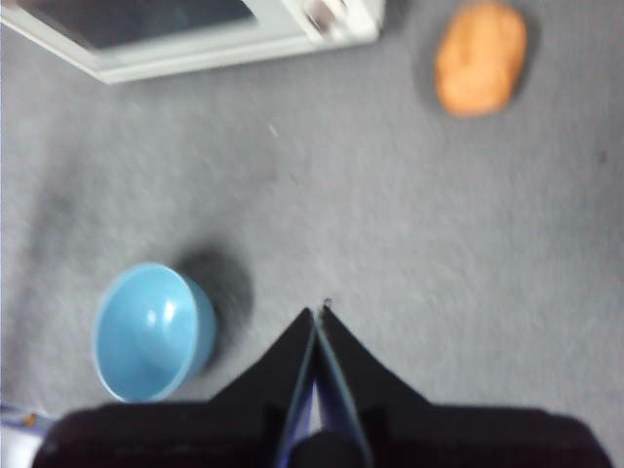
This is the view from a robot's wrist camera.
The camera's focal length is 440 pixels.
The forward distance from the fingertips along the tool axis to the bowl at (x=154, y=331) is 0.26 m.
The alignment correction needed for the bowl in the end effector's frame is 0.17 m to the left and 0.18 m down.
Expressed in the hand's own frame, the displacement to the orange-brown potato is 0.12 m to the right, 0.07 m up and 0.22 m forward.
